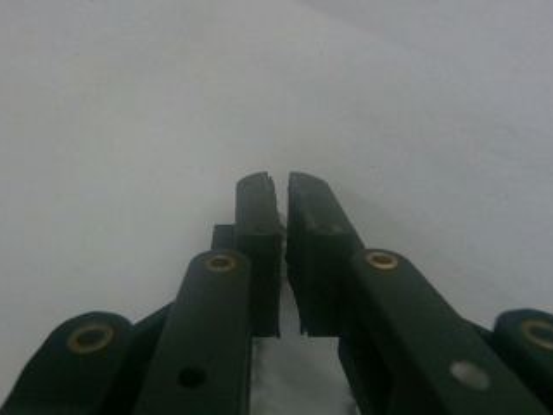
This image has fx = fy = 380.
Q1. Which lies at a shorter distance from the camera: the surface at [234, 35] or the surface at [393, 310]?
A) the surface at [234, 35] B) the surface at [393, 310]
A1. B) the surface at [393, 310]

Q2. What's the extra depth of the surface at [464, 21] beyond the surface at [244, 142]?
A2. 1.0 in

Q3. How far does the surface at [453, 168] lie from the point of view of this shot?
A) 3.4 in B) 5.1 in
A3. B) 5.1 in

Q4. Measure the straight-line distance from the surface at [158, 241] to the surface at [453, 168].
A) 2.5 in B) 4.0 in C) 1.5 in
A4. B) 4.0 in

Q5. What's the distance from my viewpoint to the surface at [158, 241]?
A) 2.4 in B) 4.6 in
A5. B) 4.6 in

